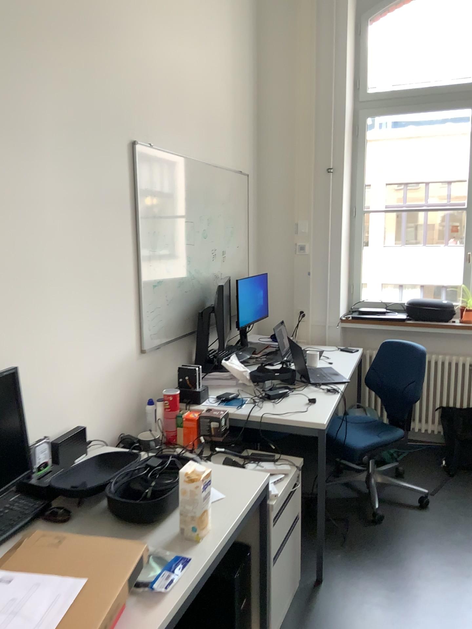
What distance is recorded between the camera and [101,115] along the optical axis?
2207 mm

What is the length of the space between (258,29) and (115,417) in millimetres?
3023

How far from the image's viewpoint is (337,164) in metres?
3.89

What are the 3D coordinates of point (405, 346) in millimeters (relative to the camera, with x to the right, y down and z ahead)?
(1081, 246, 3312)

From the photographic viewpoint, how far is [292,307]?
13.6 feet

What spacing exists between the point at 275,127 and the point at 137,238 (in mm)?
1933

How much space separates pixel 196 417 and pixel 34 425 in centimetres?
77

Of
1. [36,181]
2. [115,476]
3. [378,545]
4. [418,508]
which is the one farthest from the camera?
[418,508]

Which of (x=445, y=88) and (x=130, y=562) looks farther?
(x=445, y=88)

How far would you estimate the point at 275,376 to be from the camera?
119 inches

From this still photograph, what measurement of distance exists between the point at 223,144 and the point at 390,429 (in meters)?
2.10

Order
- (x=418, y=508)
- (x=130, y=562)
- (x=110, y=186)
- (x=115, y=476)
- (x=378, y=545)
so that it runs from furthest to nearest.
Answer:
1. (x=418, y=508)
2. (x=378, y=545)
3. (x=110, y=186)
4. (x=115, y=476)
5. (x=130, y=562)

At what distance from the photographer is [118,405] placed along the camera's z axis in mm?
2467

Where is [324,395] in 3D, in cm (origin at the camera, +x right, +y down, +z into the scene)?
(47, 46, 273)

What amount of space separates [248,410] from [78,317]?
91 centimetres

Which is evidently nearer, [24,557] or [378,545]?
[24,557]

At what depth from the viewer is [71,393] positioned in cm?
211

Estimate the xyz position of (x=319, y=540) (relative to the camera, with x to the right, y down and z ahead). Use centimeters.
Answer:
(40, 111, 249)

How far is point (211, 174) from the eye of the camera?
10.8 feet

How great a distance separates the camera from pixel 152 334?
8.81ft

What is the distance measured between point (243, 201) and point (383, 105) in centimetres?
130

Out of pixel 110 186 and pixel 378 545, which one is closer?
pixel 110 186

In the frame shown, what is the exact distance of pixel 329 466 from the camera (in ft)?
10.5
